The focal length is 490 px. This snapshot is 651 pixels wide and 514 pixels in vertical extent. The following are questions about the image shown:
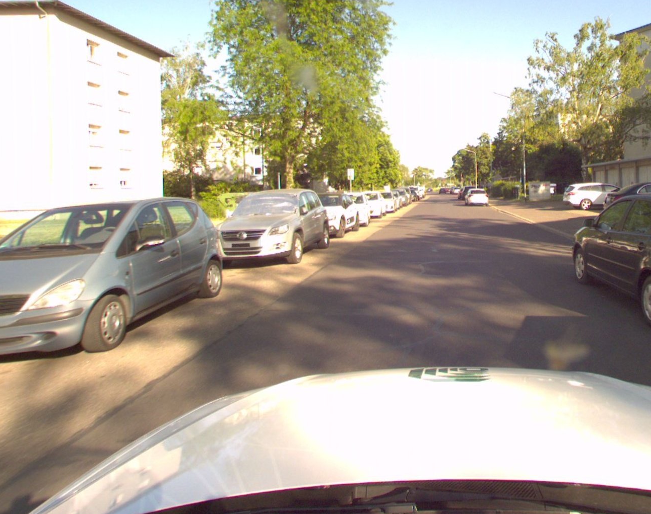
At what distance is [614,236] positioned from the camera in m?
5.70

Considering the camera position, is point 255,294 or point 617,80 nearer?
point 255,294

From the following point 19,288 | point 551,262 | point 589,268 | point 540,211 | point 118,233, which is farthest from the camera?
point 540,211

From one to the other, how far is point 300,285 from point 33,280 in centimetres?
363

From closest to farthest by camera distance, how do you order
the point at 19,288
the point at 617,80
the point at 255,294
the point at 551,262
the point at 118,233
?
the point at 19,288 < the point at 118,233 < the point at 255,294 < the point at 551,262 < the point at 617,80

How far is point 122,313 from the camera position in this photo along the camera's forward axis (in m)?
6.03

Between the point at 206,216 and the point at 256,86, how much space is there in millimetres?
35779

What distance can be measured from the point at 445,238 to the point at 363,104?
2321 centimetres

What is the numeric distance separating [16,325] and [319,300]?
3206mm

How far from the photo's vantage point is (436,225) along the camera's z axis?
19.2 metres

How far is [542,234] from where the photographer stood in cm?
1399

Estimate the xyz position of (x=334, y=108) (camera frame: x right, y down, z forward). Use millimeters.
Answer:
(628, -9843, 32854)

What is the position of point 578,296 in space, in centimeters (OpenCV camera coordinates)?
(346, 59, 630)

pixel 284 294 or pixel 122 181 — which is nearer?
pixel 284 294

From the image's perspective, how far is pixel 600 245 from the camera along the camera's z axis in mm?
6059

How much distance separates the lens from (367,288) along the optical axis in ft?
25.1

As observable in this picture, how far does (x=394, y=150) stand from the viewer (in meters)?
70.6

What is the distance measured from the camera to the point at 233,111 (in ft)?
131

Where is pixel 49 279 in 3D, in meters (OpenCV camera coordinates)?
(-2.60, 0.15, 5.66)

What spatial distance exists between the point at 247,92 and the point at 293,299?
110ft

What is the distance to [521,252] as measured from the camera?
10.4 metres

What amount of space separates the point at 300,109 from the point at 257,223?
3174 cm

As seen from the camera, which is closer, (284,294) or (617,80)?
(284,294)
